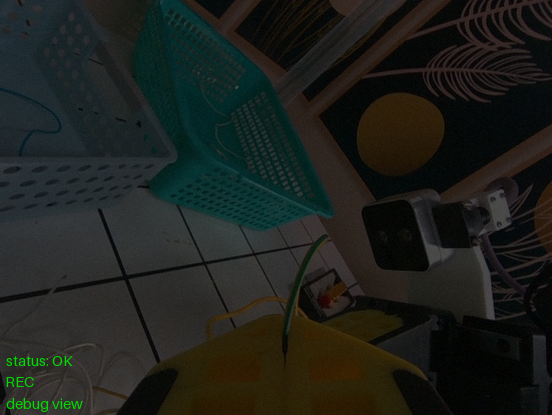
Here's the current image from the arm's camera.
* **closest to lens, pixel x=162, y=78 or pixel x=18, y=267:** pixel x=18, y=267
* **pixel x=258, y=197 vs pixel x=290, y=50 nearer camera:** pixel x=258, y=197
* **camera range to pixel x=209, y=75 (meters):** 0.600
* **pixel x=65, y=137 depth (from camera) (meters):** 0.324
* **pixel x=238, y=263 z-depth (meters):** 0.425
